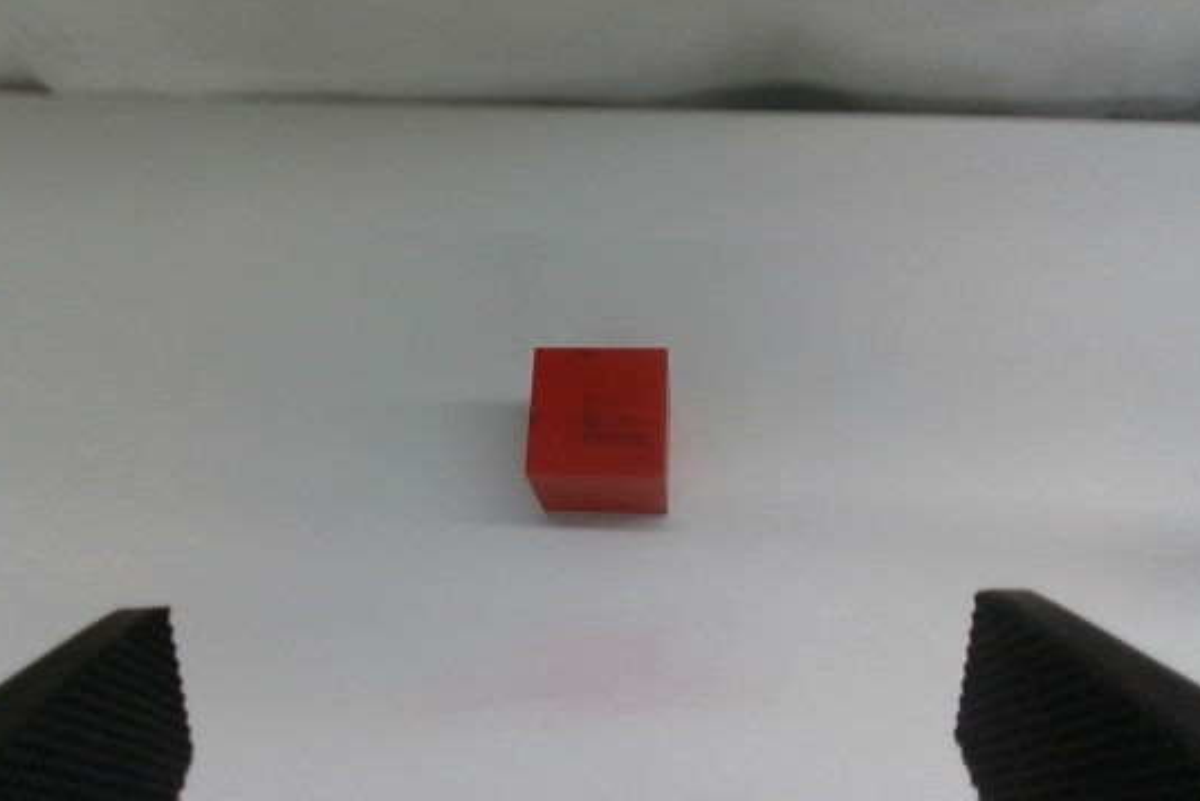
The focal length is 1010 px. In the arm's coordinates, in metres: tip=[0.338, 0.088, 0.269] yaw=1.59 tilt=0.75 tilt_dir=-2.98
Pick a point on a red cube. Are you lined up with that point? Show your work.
Red cube: pixel (602, 431)
Spot straight below the gripper: (665, 766)
Gap right in the image ≈ -0.017 m
Gap up in the image ≈ 0.111 m
Image right, in the arm's axes = (cos(yaw), sin(yaw)) = (cos(1.59), sin(1.59)) = (-0.019, 1.000)
Image up, in the arm's axes = (-sin(yaw), cos(yaw)) = (-1.000, -0.019)
Move = gap right × image right + gap up × image up = -0.017 × (-0.019, 1.000) + 0.111 × (-1.000, -0.019) = (-0.111, -0.019) m
Target = tip + move = (0.338, 0.088) + (-0.111, -0.019) = (0.227, 0.069) m
Distance to move = √((-0.111)² + (-0.019)²) = 0.113 m
Lined up (within 0.02 m)? 0.113 ≥ 0.02, so no
